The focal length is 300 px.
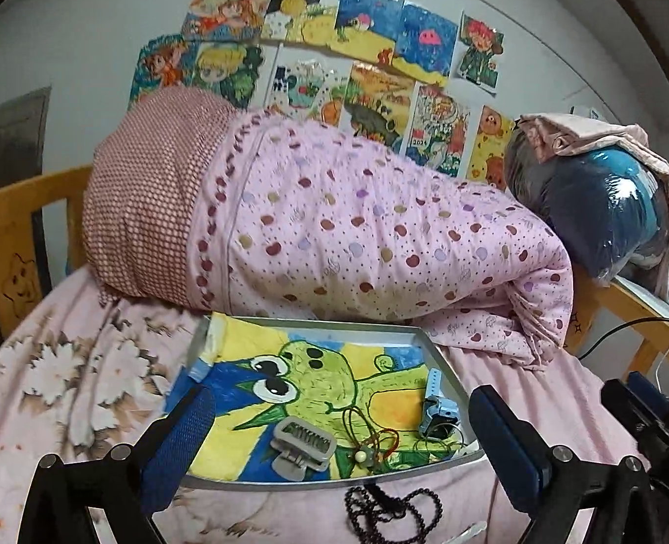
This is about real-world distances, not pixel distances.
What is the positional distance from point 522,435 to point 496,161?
4.700 feet

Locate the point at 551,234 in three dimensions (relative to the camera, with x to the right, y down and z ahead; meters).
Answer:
(0.377, -0.075, 0.427)

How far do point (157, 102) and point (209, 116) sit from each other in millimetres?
139

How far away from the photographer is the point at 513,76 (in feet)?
3.334

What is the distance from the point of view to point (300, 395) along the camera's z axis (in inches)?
13.77

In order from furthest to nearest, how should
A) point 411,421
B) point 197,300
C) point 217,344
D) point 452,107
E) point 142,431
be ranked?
point 452,107
point 197,300
point 217,344
point 411,421
point 142,431

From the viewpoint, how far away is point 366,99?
39.28 inches

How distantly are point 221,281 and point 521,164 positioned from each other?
803mm

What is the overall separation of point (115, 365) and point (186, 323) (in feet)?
0.451

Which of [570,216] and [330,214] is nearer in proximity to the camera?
[330,214]

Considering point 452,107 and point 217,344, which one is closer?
point 217,344

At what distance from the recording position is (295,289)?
1.379 ft

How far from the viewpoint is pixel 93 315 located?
1.187 ft

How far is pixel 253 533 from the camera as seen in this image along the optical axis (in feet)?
0.573

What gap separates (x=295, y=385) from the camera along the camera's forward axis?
14.30 inches

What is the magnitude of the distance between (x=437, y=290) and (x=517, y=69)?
1.364 metres

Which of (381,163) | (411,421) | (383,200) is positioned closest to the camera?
(411,421)

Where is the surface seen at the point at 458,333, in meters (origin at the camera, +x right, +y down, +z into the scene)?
(0.228, 0.110, 0.513)

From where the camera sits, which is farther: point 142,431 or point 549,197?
point 549,197

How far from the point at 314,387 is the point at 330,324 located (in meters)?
0.110

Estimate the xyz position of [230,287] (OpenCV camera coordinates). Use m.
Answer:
(-0.144, 0.019, 0.400)

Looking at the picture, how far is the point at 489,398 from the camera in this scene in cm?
8.8

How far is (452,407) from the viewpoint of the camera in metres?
0.298
